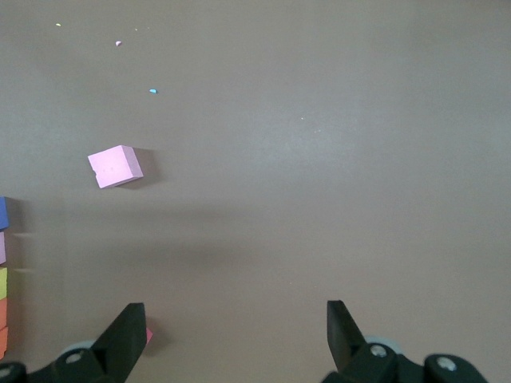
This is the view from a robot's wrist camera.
the pink block seen at <116, 167>, width
Answer: 7.3 cm.
Tell me the distance from the viewpoint to the pink block seen at <116, 167>.
Answer: 53.4 cm.
